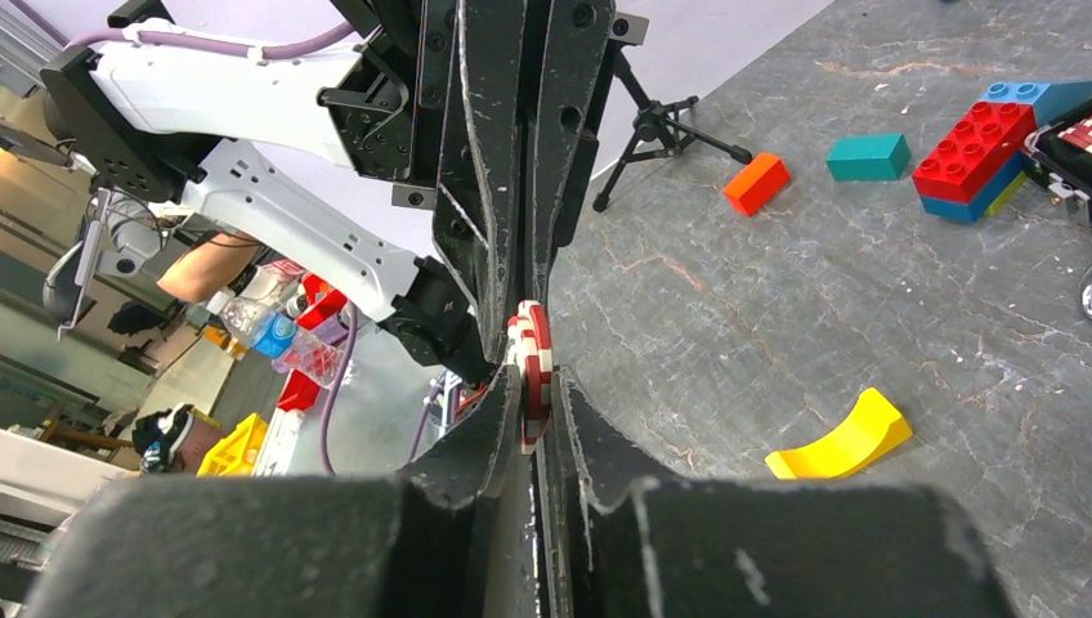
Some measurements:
Question: Does the teal block at (869, 157) surpass 2 cm in width?
Answer: Yep.

Question: So how far away from us is the orange block at (764, 177) in this picture (centimetres)?
Answer: 48.8

Question: Work out how far the yellow curved block at (873, 430) is from the teal block at (869, 157). Use centimetres.
Answer: 22.1

